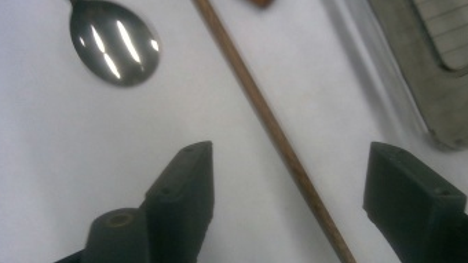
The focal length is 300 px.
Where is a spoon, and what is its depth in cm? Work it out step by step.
Pixel: (116, 44)
Endpoints: (79, 57), (114, 4)
Apparent span = √((114 - 79)² + (57 - 4)²) = 64 px
Real span ≈ 3.4 cm
Depth = focal length · real span / apparent span = 300 · 3.4 / 64 = 15.9 cm
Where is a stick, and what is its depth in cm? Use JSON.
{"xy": [249, 81], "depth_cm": 15.6}
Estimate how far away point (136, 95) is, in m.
0.156
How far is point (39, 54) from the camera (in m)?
0.157
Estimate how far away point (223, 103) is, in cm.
15.7
